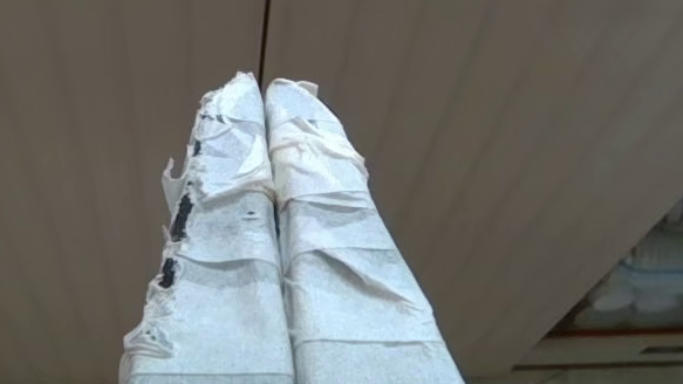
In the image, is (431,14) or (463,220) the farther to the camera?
(463,220)

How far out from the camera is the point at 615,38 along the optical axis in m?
0.57

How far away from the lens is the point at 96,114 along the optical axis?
1.824 ft

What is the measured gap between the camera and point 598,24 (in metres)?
0.55

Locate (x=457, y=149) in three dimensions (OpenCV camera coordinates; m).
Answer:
(0.093, -0.037, 0.666)

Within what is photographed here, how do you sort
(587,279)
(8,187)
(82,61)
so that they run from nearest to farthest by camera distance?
(82,61) < (8,187) < (587,279)

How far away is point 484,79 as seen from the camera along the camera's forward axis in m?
0.59

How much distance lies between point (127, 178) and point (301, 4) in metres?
0.24

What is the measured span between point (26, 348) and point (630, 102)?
0.77 metres

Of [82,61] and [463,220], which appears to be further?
[463,220]

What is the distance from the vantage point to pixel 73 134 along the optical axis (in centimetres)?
57.5

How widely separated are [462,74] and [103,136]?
0.28 m

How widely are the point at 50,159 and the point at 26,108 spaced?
0.07 m

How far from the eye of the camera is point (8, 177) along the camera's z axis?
61.6 cm

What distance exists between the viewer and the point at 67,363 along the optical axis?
1028 mm

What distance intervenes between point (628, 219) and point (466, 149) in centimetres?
23.3

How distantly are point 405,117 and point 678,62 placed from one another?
7.68 inches

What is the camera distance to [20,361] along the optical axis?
39.45 inches

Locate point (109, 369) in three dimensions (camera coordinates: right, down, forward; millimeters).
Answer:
(-332, 255, 1071)

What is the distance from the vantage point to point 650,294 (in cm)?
117.0

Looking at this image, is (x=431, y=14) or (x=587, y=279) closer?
(x=431, y=14)

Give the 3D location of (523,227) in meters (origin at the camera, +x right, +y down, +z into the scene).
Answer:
(0.174, 0.034, 0.806)

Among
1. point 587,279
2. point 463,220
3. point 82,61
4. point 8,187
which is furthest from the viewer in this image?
point 587,279
